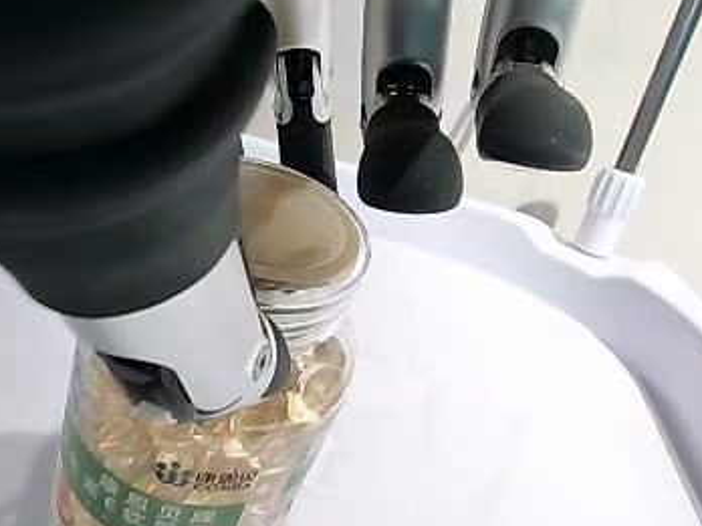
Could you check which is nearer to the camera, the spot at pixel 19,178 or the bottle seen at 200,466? the spot at pixel 19,178
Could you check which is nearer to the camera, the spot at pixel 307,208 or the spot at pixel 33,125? the spot at pixel 33,125
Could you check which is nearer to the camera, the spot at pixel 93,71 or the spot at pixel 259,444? the spot at pixel 93,71
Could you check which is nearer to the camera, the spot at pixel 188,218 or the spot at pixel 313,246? the spot at pixel 188,218
